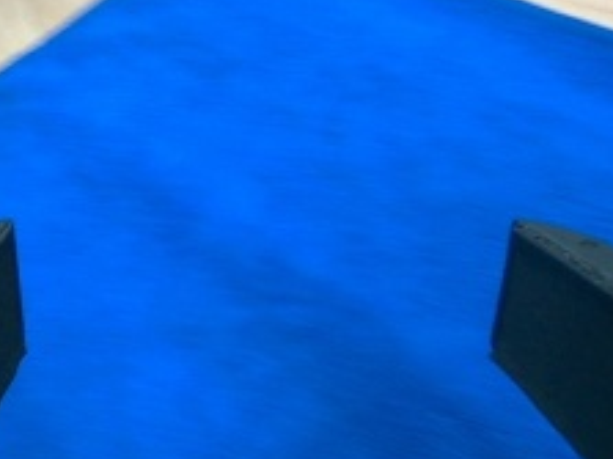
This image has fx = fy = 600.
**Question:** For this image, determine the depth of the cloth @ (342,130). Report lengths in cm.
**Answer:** 21.5 centimetres.

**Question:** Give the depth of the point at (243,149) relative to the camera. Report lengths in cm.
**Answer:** 21.0 centimetres.

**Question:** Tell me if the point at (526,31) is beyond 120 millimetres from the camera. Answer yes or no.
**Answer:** Yes.

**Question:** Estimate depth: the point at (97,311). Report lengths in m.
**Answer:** 0.176 metres.

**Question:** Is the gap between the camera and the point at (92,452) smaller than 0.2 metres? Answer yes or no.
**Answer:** Yes.

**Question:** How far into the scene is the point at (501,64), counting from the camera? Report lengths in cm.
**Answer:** 23.1 centimetres.

